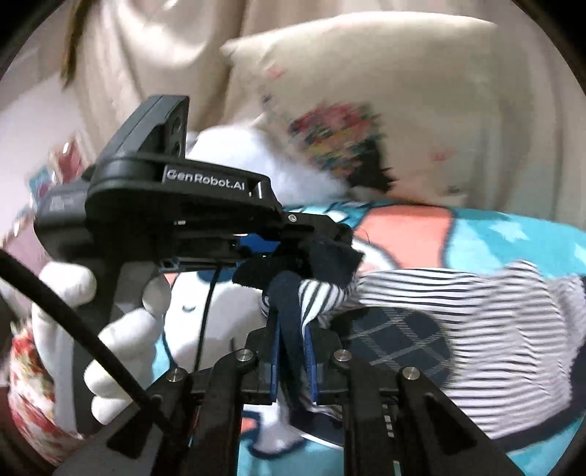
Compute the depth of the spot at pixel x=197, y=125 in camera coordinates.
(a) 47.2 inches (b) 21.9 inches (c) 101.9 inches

b

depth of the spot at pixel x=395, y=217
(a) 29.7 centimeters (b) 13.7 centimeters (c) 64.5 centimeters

a

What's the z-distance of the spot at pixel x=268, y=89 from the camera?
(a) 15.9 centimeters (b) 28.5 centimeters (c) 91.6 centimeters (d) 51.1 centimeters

b

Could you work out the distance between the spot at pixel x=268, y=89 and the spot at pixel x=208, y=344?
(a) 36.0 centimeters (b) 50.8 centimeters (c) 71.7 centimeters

a

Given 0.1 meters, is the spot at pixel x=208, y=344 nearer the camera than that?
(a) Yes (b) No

b

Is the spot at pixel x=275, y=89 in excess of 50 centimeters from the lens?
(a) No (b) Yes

a

